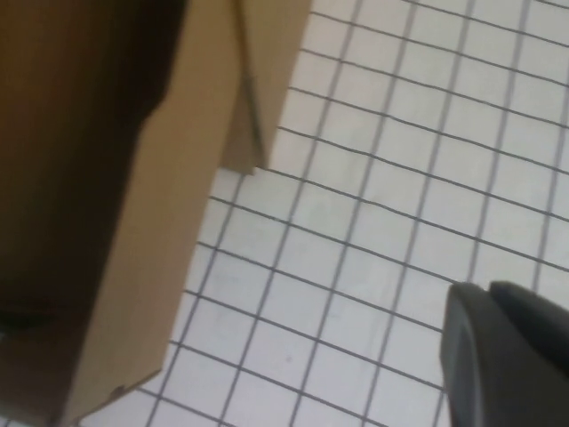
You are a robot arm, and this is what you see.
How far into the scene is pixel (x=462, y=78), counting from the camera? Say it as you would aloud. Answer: forty-eight centimetres
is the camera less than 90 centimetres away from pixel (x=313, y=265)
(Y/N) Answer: Y
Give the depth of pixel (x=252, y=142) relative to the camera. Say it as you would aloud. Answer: thirty-nine centimetres
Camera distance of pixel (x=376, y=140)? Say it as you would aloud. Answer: forty-six centimetres
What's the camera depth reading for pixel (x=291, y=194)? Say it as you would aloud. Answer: forty-five centimetres
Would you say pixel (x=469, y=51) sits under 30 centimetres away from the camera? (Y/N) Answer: N
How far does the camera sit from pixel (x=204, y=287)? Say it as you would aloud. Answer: forty-three centimetres
